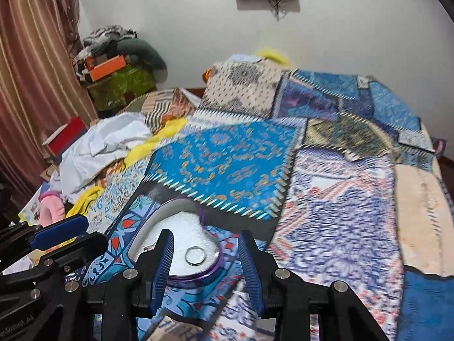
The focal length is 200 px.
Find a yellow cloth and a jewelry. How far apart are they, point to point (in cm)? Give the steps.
Yellow cloth: pixel (173, 126), depth ~ 56.9 cm
Jewelry: pixel (194, 258), depth ~ 19.2 cm
Difference in the image plane ~ 26.1 cm
Depth difference = 56.9 - 19.2 = 37.7 cm
Distance = sqrt(difference in the image plane**2 + depth difference**2) = sqrt(26.1**2 + 37.7**2) = 45.9 cm
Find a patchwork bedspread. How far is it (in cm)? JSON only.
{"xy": [325, 164], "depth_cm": 25.5}
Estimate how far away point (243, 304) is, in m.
0.14
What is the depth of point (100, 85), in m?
1.29
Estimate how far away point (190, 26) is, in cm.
113.9
